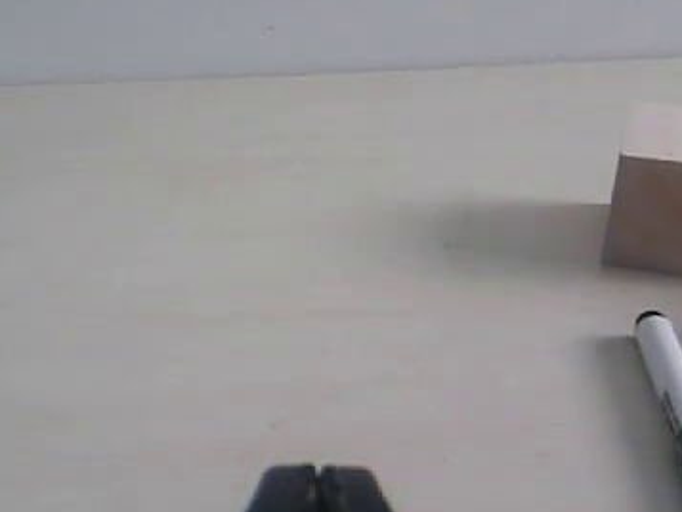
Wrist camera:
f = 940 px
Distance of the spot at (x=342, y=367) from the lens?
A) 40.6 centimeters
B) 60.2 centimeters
A) 40.6 centimeters
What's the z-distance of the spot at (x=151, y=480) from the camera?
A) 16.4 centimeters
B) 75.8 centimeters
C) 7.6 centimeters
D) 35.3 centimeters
D) 35.3 centimeters
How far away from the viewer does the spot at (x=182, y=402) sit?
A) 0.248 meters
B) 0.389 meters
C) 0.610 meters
B) 0.389 meters
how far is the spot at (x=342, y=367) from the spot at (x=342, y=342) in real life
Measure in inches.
0.7 inches.
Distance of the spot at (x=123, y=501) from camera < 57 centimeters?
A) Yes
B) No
A) Yes
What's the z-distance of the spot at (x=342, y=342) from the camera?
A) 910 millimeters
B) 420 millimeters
B) 420 millimeters
